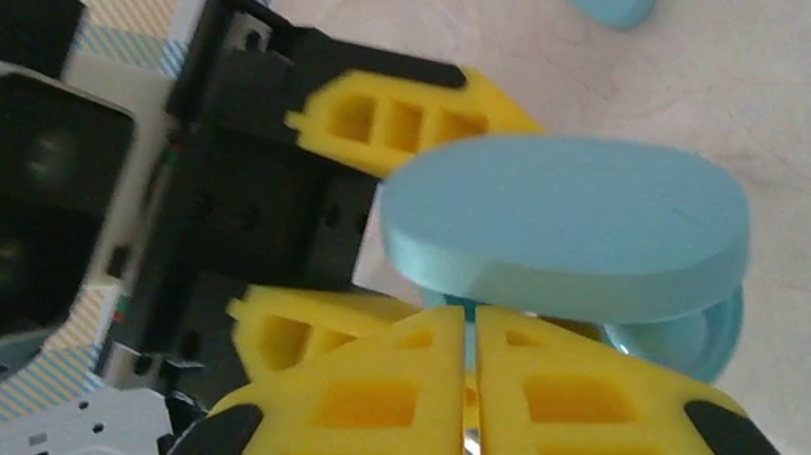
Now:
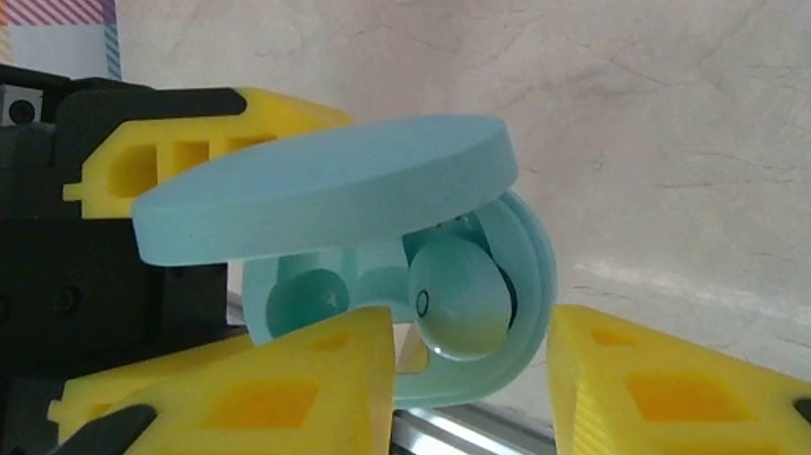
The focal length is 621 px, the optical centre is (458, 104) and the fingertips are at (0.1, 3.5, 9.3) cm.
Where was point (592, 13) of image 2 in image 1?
[764, 100]
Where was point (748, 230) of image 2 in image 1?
out of view
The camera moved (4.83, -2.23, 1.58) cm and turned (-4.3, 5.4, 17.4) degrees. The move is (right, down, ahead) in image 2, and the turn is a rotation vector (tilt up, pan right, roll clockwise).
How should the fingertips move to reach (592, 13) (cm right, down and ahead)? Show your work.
In image 1: (764, 100)
Lens distortion: small
Without the rotation = (764, 100) rotated by (4.3, -5.4, -17.4) degrees = (676, -25)
Disparity in x = 676 - 592 = 84 px
Pixels from centre = 676 - 458 = 218 px
Depth = (focal length * move right - pixels from centre * move ahead) / disparity = (621 * 4.83 - 218 * 1.58) / 84 = (2999.43 - 344.44) / 84 = 2654.99 / 84 = 31.6 cm
Right of the camera = (x - centre x) * depth / focal length = (592 - 458) * 31.6 / 621 = 6.8 cm
Down from the camera = (y - centre y) * depth / focal length = (13 - 104) * 31.6 / 621 = -4.6 cm
Offset = (right, down, depth) - fingertips = (6.8, -4.6, 31.6) - (0.1, 3.5, 9.3) = (6.7, -8.1, 22.3) cm
Between the fingers? no
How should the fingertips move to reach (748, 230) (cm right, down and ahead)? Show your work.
In image 1: out of view, so can't triangulate
Estimated depth ~ 27.9 cm
Right of the camera = (x - centre x) * depth / focal length = (748 - 458) * 27.9 / 621 = 13.0 cm
Down from the camera = (y - centre y) * depth / focal length = (230 - 104) * 27.9 / 621 = 5.7 cm
Offset = (right, down, depth) - fingertips = (13.0, 5.7, 27.9) - (0.1, 3.5, 9.3) = (12.9, 2.2, 18.6) cm
Between the fingers? no
